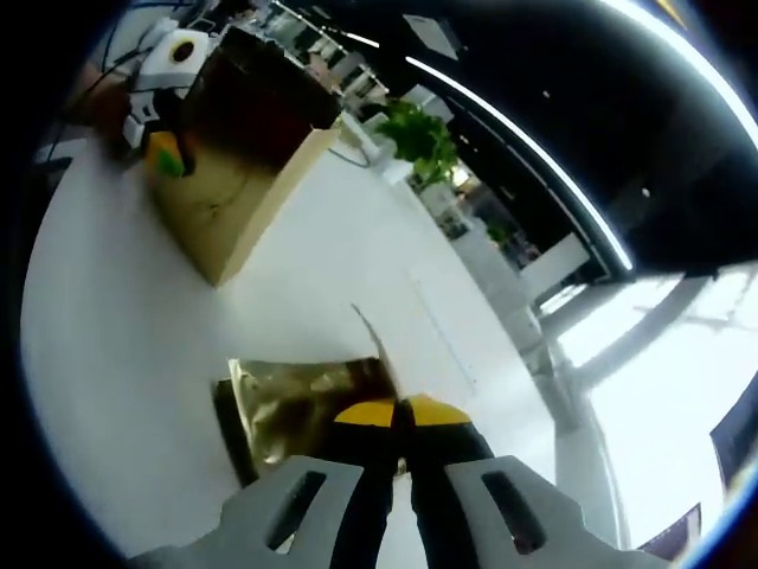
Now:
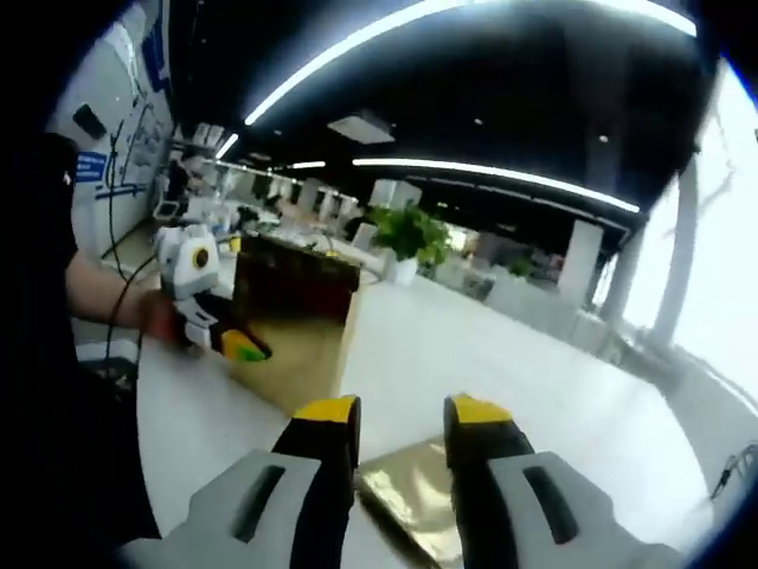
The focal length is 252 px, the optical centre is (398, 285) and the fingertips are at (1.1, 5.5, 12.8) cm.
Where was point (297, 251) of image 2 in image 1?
[276, 56]
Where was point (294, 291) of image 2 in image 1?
[250, 106]
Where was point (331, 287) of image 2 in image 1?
[292, 115]
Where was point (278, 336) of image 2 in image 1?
[208, 156]
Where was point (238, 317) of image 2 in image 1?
[181, 121]
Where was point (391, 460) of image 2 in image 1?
[269, 371]
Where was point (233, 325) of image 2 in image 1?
[171, 127]
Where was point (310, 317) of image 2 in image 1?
[253, 144]
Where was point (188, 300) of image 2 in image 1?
[146, 93]
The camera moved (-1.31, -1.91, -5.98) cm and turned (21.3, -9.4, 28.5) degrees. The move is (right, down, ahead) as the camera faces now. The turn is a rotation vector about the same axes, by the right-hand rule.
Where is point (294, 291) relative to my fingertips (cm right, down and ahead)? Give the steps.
Match in image 1: (250, 106)
Lens distortion: too large to triangulate
Depth by eye ≈ 20.1 cm
Right of the camera ≈ -8.8 cm
Down from the camera ≈ 0.5 cm
Offset = (right, down, depth) − fingertips = (-8.8, 0.5, 20.1) − (1.1, 5.5, 12.8) = (-9.9, -5.0, 7.3) cm
Between the fingers? no
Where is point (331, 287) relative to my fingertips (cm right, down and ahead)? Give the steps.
Match in image 1: (292, 115)
Lens distortion: too large to triangulate
Depth by eye ≈ 19.6 cm
Right of the camera = (x − centre x) × depth / focal length = (331 − 398) × 19.6 / 252 = -5.2 cm
Down from the camera = (y − centre y) × depth / focal length = (287 − 285) × 19.6 / 252 = 0.2 cm
Offset = (right, down, depth) − fingertips = (-5.2, 0.2, 19.6) − (1.1, 5.5, 12.8) = (-6.3, -5.3, 6.8) cm
Between the fingers? no
